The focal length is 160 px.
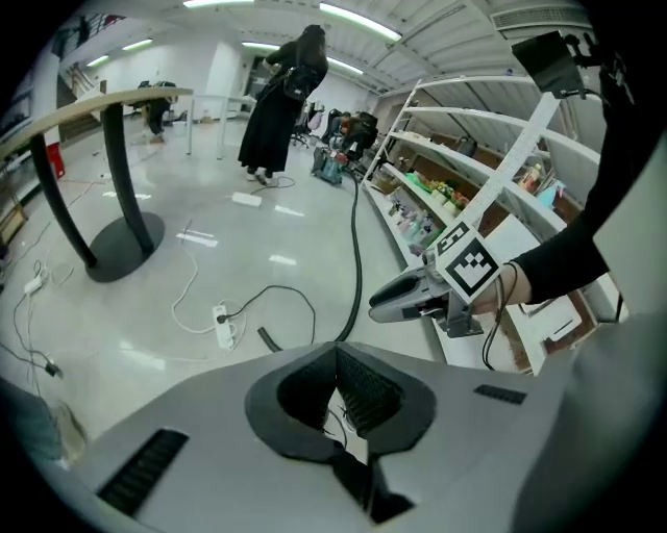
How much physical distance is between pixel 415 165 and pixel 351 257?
90.96 inches

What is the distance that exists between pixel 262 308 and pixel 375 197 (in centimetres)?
198.4

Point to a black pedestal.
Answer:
[116,235]

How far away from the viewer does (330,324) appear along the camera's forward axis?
0.791m

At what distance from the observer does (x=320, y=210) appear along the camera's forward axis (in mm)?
1516

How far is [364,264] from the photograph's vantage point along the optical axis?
123.3 cm

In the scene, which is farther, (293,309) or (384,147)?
(384,147)

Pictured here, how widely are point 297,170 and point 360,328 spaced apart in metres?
2.271

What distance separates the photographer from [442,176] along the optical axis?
172.9 cm

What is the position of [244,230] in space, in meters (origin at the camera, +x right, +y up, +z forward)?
(-0.596, 0.231, 0.951)

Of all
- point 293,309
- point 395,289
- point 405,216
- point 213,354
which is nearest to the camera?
point 395,289

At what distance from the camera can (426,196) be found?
4.073ft

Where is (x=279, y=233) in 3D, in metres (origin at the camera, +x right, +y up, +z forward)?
(-0.385, 0.224, 1.071)

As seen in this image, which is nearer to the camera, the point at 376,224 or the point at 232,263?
the point at 232,263

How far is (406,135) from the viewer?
163.4cm

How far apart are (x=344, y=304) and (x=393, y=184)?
7.175ft

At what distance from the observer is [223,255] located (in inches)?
30.39

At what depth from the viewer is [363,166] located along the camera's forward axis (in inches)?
165.37
